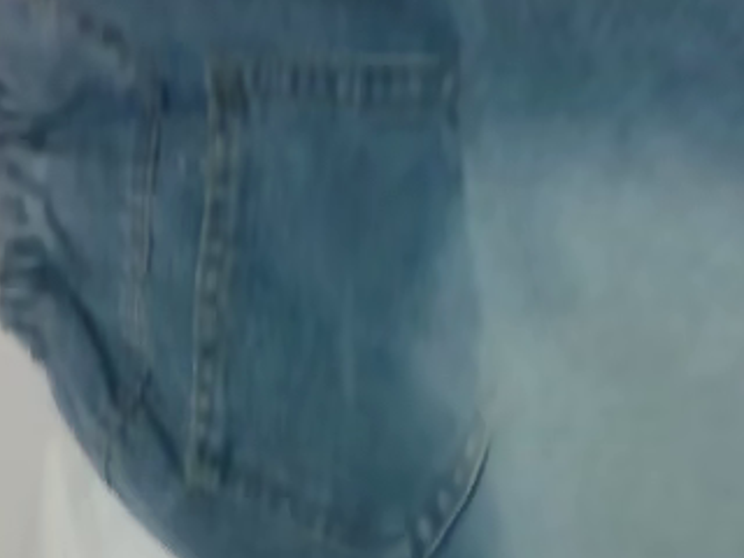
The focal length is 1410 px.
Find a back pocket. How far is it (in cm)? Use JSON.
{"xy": [333, 417], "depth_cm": 34.5}
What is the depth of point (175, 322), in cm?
38.4
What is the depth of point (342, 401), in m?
0.342
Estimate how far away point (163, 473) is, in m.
0.394
